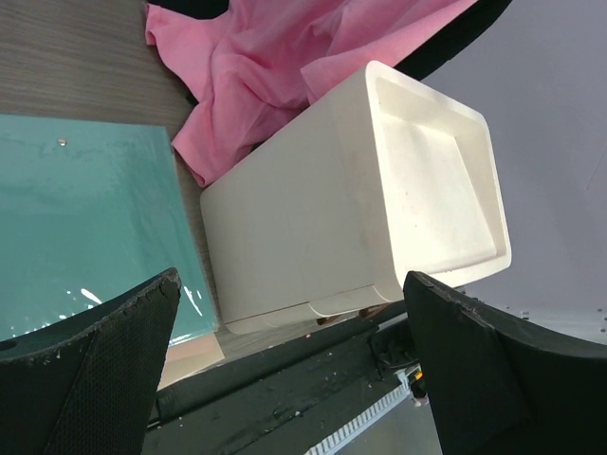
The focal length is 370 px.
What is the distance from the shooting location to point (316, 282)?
333 millimetres

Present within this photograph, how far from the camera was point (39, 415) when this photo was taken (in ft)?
0.219

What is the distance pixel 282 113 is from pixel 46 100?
10.98 inches

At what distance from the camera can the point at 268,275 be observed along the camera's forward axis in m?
0.380

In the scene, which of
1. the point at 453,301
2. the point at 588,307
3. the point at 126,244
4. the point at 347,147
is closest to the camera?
the point at 453,301

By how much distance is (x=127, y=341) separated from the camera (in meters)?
0.102

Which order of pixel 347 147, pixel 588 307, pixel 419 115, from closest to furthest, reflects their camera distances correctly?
pixel 347 147 < pixel 419 115 < pixel 588 307

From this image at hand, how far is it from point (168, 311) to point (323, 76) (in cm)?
28.5

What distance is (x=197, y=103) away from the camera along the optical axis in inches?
20.77

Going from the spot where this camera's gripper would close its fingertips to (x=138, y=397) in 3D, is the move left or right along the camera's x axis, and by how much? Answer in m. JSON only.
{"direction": "left", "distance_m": 0.046}

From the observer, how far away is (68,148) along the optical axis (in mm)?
352

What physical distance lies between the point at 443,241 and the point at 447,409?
27.7 centimetres

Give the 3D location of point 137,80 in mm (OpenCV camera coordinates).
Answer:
(-215, -193, 476)

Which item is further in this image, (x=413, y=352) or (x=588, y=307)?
(x=588, y=307)

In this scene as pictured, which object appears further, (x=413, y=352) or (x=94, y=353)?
(x=413, y=352)

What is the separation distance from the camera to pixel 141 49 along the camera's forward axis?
0.494 meters

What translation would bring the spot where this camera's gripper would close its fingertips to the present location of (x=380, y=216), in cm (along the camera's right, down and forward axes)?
(6.1, -2.8, 13.0)

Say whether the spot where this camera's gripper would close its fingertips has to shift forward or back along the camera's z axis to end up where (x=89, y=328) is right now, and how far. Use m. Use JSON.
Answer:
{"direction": "back", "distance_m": 0.062}

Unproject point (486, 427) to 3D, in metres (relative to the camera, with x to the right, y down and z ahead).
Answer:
(0.043, 0.047, 0.087)

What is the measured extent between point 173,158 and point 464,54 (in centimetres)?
74.6

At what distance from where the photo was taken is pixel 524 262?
2.599ft

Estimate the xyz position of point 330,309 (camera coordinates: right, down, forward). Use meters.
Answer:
(0.024, 0.073, 0.338)

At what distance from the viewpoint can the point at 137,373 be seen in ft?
0.357

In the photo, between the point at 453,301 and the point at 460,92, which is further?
the point at 460,92

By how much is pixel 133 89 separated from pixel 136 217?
0.194m

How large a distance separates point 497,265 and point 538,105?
0.507 metres

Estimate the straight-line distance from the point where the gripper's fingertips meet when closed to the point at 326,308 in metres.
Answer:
0.199
